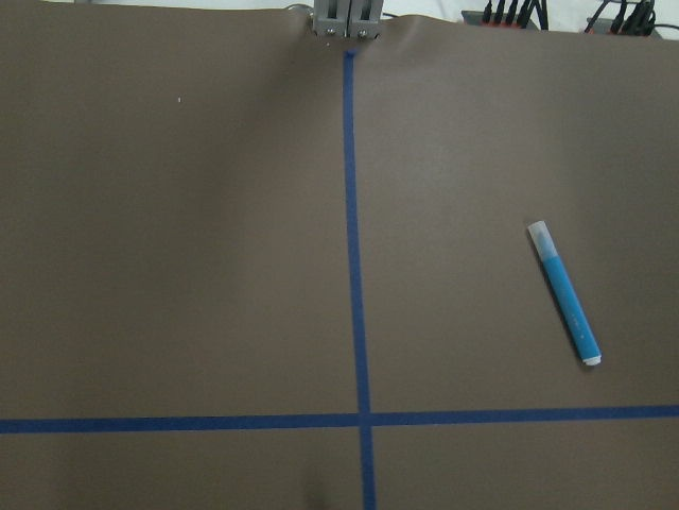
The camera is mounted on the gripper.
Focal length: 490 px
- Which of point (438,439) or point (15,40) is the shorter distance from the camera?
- Point (438,439).
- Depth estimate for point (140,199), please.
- Approximately 43.7 centimetres.
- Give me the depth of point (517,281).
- Approximately 44.5 centimetres.
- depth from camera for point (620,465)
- Approximately 40.4 centimetres.
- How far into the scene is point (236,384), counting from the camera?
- Approximately 39.6 centimetres.
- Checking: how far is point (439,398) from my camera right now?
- Approximately 40.7 centimetres.
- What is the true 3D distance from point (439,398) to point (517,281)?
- Approximately 12.9 centimetres.
